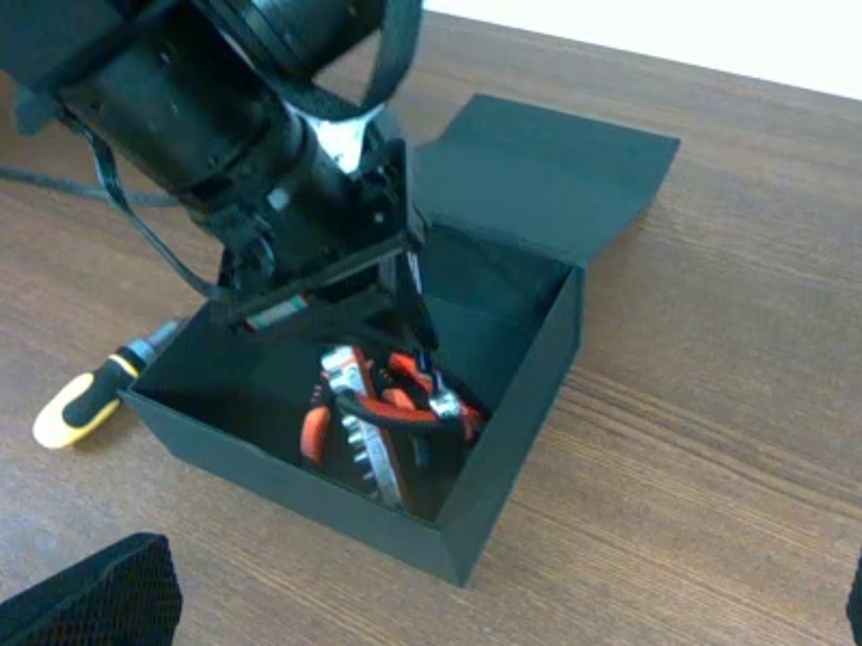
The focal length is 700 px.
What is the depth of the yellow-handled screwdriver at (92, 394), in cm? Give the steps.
Physical size ≈ 10.7 cm
Endpoints: (43, 444), (161, 326)
Size in pixels = sqrt((161 - 43)^2 + (444 - 326)^2) = 167 px
Depth = focal length * physical size / size in pixels = 700 * 10.7 / 167 = 44.9 cm
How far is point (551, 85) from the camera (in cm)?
68.0
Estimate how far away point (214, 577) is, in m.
0.394
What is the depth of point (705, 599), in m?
0.374
